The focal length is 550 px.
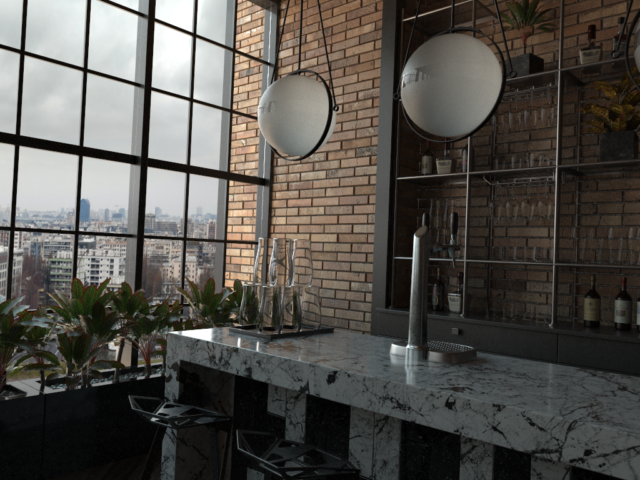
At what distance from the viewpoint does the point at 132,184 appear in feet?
12.9

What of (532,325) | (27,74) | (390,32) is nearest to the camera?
(532,325)

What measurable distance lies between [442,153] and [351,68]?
961 millimetres

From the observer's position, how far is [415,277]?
6.38ft

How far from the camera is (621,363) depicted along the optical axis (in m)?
2.86

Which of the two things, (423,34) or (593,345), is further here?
(423,34)

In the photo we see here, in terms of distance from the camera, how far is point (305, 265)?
2.46 meters

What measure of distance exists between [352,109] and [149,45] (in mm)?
1543

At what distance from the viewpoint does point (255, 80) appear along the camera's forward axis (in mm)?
4761

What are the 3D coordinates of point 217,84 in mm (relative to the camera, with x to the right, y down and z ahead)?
(-823, -1256, 4465)

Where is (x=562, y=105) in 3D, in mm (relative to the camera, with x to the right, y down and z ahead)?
(1423, -787, 3256)

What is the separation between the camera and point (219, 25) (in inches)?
176

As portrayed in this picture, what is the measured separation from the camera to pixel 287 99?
7.30ft

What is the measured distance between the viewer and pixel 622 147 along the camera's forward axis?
3052mm

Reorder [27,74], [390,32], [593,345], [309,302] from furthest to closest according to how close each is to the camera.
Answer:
1. [390,32]
2. [27,74]
3. [593,345]
4. [309,302]

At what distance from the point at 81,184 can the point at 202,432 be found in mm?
2051

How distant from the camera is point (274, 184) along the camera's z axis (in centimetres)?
479

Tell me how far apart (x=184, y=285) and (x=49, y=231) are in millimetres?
1079

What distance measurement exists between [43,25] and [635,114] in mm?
3524

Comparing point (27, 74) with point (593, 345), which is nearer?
point (593, 345)

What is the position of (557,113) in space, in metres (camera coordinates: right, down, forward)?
(1.39, -0.74, 3.25)

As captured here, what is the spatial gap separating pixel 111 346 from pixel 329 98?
99.1 inches

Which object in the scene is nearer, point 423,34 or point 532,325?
point 532,325
